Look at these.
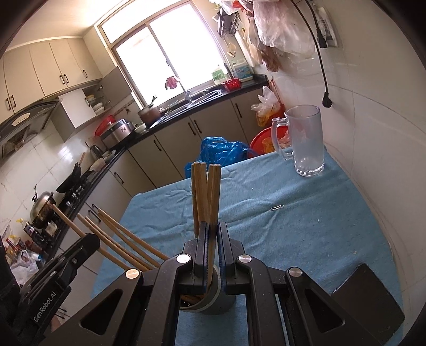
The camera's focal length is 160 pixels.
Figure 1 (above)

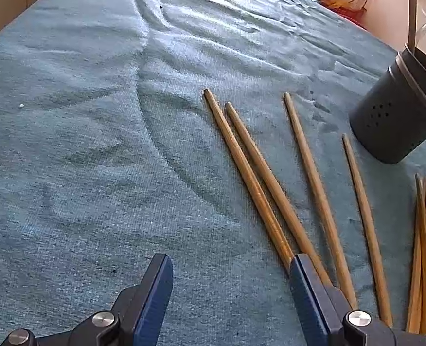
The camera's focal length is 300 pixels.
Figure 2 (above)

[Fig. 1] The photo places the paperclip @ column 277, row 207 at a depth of 31.7 centimetres.
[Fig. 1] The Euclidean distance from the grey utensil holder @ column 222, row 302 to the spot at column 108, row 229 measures 117.1 centimetres.
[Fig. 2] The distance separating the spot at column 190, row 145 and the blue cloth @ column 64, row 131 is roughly 8.2 centimetres.
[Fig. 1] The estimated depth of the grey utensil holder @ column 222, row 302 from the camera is 18.3 centimetres.
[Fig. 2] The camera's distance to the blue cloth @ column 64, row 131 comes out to 16.8 centimetres.
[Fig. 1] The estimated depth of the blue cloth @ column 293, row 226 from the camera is 26.9 centimetres.
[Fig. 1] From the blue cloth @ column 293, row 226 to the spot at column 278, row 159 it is 22.2 centimetres.
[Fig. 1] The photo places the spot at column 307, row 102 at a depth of 57.2 centimetres.
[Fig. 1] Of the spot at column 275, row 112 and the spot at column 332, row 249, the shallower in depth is the spot at column 332, row 249.
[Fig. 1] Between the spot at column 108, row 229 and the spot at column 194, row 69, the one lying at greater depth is the spot at column 194, row 69.
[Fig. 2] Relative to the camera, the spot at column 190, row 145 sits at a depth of 19.4 centimetres.
